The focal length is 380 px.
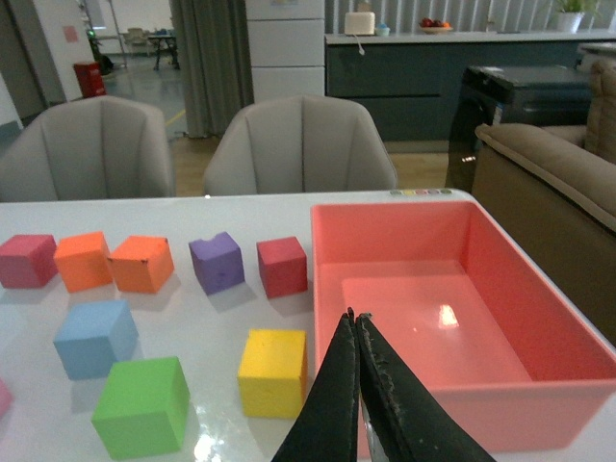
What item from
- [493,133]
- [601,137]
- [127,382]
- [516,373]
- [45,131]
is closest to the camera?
[127,382]

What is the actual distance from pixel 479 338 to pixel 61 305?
56.8cm

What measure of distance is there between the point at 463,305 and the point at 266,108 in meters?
0.732

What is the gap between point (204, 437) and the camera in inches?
14.50

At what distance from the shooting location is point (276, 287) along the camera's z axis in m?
0.534

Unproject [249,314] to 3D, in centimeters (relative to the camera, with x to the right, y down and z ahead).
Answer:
(-8.0, 10.7, 52.1)

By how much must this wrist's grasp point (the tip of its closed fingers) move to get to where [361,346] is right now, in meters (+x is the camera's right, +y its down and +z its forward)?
(0.004, 0.002, -0.017)

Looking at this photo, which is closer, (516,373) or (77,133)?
(516,373)

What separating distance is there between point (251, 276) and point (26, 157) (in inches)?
32.29

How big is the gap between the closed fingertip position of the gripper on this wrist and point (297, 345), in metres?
0.296

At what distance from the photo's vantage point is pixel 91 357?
410mm

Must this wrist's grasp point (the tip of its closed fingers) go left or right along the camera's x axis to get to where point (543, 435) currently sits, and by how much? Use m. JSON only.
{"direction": "right", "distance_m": 0.197}

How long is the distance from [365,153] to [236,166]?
1.084ft

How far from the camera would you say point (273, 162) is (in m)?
1.037

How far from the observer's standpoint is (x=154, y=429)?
33.2cm

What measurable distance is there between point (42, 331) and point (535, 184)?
1.403m

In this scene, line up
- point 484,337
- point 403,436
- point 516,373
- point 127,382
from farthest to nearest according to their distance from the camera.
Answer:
point 484,337, point 516,373, point 127,382, point 403,436

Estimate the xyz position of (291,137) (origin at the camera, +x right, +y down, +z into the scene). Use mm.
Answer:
(-47, -266, 1035)

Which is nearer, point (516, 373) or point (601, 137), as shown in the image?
point (516, 373)

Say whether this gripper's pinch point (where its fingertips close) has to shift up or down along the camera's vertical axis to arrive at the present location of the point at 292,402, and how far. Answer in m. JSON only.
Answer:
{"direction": "down", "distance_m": 0.138}

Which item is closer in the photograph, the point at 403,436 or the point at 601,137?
the point at 403,436

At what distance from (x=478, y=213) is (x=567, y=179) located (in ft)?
2.605

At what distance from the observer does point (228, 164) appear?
37.77 inches

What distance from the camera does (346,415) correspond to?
0.066 m

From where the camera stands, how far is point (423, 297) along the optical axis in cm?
53.5

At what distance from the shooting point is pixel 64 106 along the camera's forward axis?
3.432 ft

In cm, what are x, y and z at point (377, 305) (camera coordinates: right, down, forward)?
(9.5, 9.6, 52.6)
